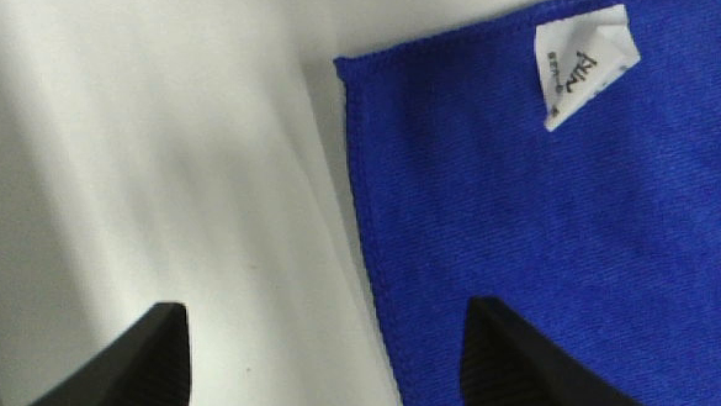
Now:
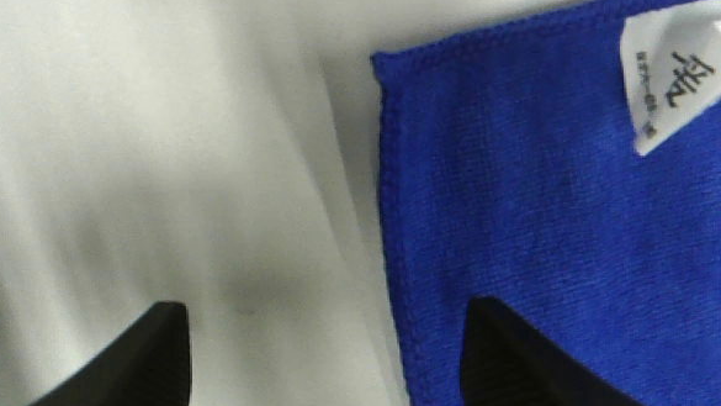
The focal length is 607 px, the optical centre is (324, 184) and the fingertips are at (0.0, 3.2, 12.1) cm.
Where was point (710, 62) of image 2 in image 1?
[594, 56]
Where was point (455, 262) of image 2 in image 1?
[413, 223]
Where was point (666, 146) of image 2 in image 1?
[570, 123]
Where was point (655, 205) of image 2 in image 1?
[572, 174]
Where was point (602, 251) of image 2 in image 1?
[531, 211]
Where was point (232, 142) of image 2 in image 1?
[239, 129]
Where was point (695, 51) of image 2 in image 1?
[585, 49]
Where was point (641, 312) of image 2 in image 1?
[568, 261]
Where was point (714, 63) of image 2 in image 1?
[596, 57]
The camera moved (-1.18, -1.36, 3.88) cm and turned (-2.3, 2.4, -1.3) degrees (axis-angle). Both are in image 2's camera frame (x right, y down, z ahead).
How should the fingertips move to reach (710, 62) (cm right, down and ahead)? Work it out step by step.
Match in image 1: (594, 56)
Lens distortion: small
Corrected for the turn = (594, 56) rotated by (2.3, -2.4, 1.3) degrees = (569, 39)
Parallax in x = 569 - 710 = -141 px
Pixels from centre = 569 - 324 = 245 px
Depth = (focal length * move right - pixels from centre * move ahead) / parallax = (607 * (-1.18) - 245 * 3.88) / (-141) = (-716.26 - 950.6) / (-141) = -1666.86 / (-141) = 11.8 cm
Right of the camera = (x - centre x) * depth / focal length = (710 - 324) * 11.8 / 607 = 7.5 cm
Down from the camera = (y - centre y) * depth / focal length = (62 - 184) * 11.8 / 607 = -2.4 cm
From the fingertips = (right, down, depth) - fingertips = (7.5, -2.4, 11.8) - (0.0, 3.2, 12.1) = (7.5, -5.6, -0.3) cm
Between the fingers? no
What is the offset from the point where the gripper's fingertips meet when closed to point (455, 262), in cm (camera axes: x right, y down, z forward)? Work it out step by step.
Match in image 1: (413, 223)
Lens distortion: small
Corrected for the turn = (413, 223) rotated by (2.3, -2.4, 1.3) degrees = (386, 200)
Parallax in x = 386 - 455 = -69 px
Pixels from centre = 386 - 324 = 62 px
Depth = (focal length * move right - pixels from centre * move ahead) / parallax = (607 * (-1.18) - 62 * 3.88) / (-69) = (-716.26 - 240.56) / (-69) = -956.82 / (-69) = 13.9 cm
Right of the camera = (x - centre x) * depth / focal length = (455 - 324) * 13.9 / 607 = 3.0 cm
Down from the camera = (y - centre y) * depth / focal length = (262 - 184) * 13.9 / 607 = 1.8 cm
From the fingertips = (right, down, depth) - fingertips = (3.0, 1.8, 13.9) - (0.0, 3.2, 12.1) = (3.0, -1.4, 1.8) cm
Between the fingers? no
